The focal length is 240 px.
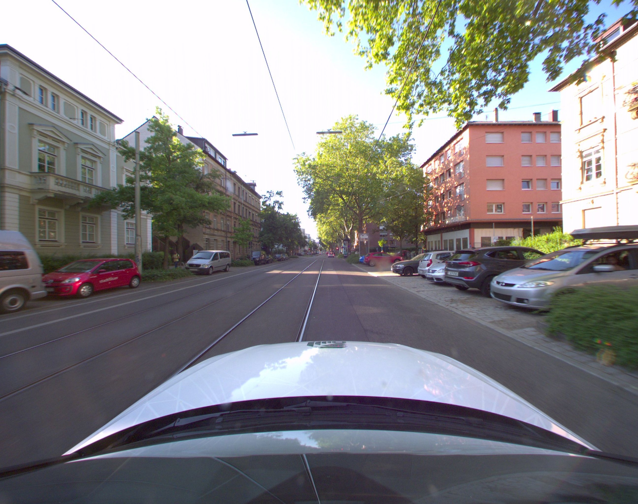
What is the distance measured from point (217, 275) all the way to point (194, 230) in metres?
16.7

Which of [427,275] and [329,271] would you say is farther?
[329,271]

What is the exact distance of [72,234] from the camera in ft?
48.9

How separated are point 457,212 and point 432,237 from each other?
320 inches

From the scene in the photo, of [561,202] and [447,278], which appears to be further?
[561,202]

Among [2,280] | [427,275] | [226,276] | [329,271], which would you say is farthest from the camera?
[329,271]

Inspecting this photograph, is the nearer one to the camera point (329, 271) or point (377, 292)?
point (377, 292)

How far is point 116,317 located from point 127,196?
10.9 meters

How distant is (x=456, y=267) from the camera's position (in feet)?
27.4

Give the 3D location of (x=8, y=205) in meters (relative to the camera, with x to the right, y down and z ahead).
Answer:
(-15.65, -2.21, 11.86)

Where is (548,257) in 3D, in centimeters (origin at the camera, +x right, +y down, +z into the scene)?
(622, 19, 660)

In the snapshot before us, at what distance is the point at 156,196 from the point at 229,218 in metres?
25.7

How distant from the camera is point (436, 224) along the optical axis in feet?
122

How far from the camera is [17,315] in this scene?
6745mm

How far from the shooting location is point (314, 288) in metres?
10.4

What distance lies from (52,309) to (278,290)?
684 cm

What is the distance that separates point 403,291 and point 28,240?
12787 millimetres

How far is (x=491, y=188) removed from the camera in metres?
28.6

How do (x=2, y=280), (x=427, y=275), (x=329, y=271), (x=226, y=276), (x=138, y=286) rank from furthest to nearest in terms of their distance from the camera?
(x=329, y=271) → (x=226, y=276) → (x=138, y=286) → (x=427, y=275) → (x=2, y=280)

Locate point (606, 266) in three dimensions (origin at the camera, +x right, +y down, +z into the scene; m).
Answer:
(6.83, 0.39, 5.77)

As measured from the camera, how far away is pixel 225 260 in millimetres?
21385

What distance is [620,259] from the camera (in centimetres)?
571

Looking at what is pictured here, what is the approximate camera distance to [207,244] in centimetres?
3271
